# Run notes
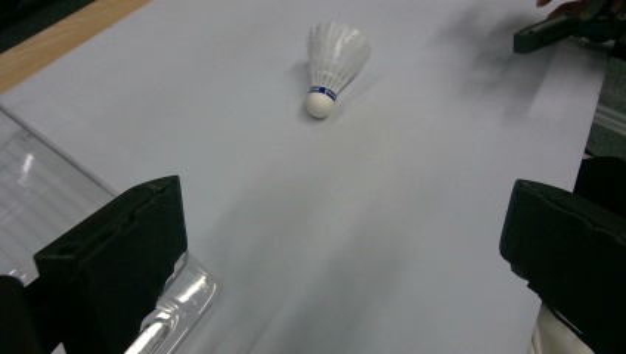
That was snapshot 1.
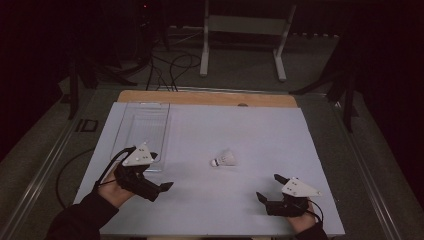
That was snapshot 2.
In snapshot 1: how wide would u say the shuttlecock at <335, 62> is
0.048 m.

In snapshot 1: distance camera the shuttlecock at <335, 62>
0.287 m.

